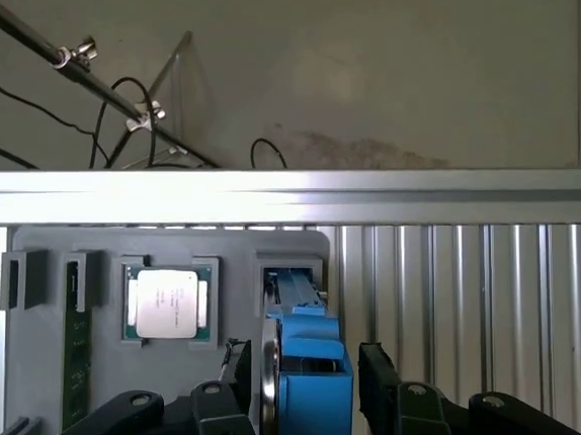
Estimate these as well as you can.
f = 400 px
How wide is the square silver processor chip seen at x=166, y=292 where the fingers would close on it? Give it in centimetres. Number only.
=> 3.8
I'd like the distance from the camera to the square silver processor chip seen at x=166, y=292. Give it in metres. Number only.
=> 0.245
